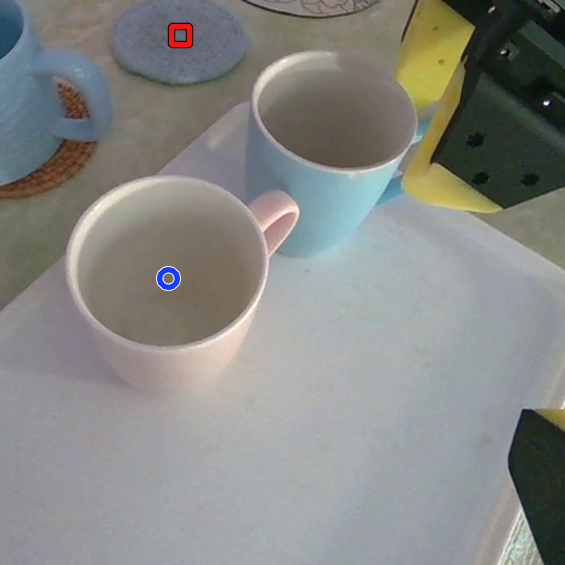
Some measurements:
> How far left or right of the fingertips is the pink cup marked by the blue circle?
Just about 0.041 meters to the left.
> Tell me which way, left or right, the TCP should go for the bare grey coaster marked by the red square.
Easy: left.
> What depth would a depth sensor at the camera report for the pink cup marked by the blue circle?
I'd estimate 0.298 meters.
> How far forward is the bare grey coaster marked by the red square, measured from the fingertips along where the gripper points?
Estimated 0.393 meters.
